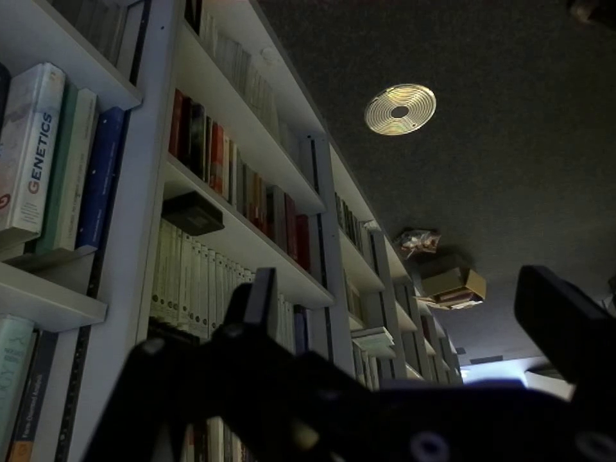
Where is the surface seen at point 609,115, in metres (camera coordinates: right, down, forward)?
(1.450, -0.554, 2.098)

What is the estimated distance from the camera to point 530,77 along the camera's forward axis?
6.094 ft

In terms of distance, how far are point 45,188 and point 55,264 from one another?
11.4 centimetres

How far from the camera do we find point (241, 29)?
147.6cm

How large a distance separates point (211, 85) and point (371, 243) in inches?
69.95

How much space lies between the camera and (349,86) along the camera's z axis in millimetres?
1846

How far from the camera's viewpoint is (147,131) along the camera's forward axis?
0.750 m

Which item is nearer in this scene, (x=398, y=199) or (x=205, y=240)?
(x=205, y=240)

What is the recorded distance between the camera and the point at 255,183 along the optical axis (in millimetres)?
1490

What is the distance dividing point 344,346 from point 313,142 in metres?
0.931

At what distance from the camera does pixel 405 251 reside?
10.207 ft

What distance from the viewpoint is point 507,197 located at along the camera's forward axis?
106.29 inches

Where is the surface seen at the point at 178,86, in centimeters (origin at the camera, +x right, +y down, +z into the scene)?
(-34.1, -38.2, 116.0)

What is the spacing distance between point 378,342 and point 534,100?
1.305 m

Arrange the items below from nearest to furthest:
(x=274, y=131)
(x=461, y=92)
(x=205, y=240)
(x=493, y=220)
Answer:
(x=205, y=240) → (x=274, y=131) → (x=461, y=92) → (x=493, y=220)

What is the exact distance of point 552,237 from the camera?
10.593 ft

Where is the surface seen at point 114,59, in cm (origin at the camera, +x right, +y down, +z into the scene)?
(-38.8, -34.5, 88.4)

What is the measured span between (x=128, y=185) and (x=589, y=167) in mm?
2592

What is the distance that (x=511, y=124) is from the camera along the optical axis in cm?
211.5

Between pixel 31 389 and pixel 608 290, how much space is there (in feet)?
15.799

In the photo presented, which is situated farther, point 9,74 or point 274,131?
point 274,131

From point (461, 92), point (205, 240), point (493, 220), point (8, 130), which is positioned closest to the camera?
point (8, 130)

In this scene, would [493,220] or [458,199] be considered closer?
[458,199]
